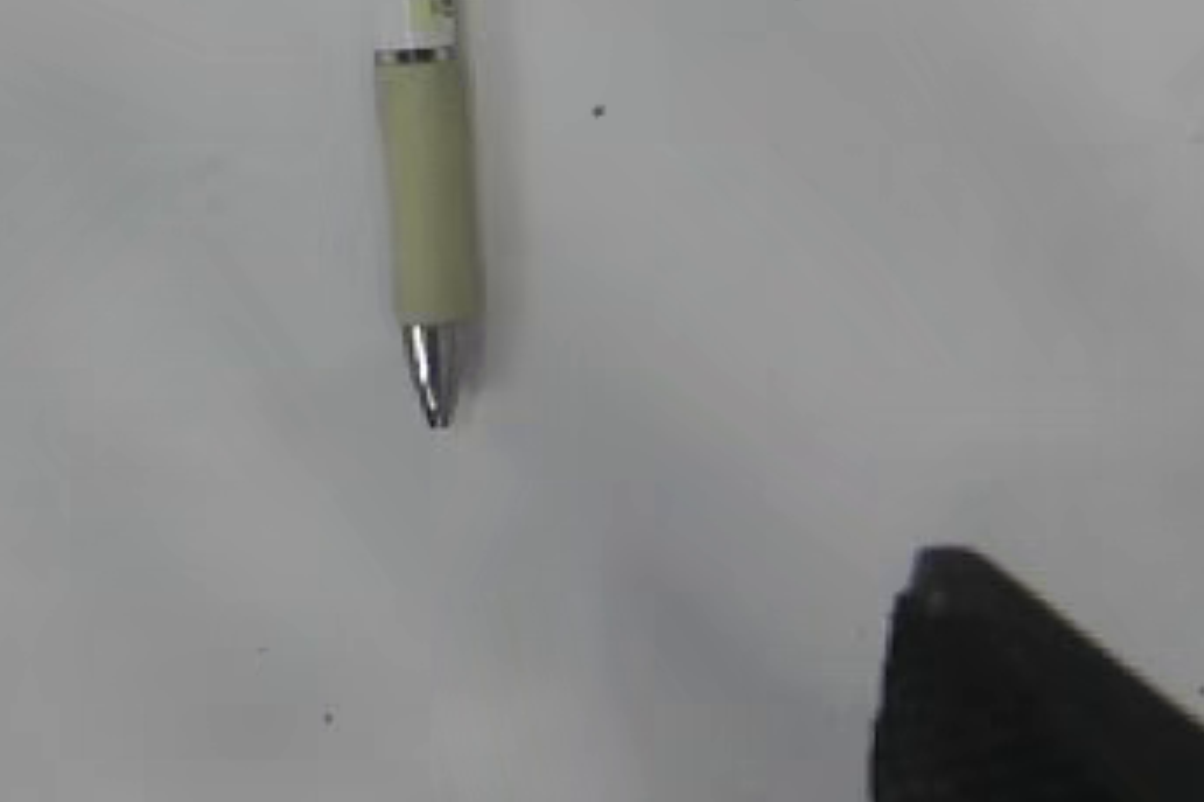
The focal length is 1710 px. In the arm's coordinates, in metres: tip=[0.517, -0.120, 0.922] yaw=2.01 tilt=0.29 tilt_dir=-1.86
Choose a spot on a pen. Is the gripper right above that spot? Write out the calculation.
Pen: at (418, 152)
Spot straight below the gripper: (602, 205)
Gap right in the image ≈ -0.026 m
Gap up in the image ≈ 0.009 m
Image right, in the arm's axes = (cos(yaw), sin(yaw)) = (cos(2.01), sin(2.01)) = (-0.425, 0.905)
Image up, in the arm's axes = (-sin(yaw), cos(yaw)) = (-0.905, -0.425)
Move = gap right · image right + gap up · image up = -0.026 · (-0.425, 0.905) + 0.009 · (-0.905, -0.425) = (0.003, -0.027) m
Target = tip + move = (0.517, -0.120) + (0.003, -0.027) = (0.520, -0.147) m
Length of the move = √(0.003² + (-0.027)²) = 0.027 m
Lined up (within 0.02 m)? 0.027 ≥ 0.02, so no
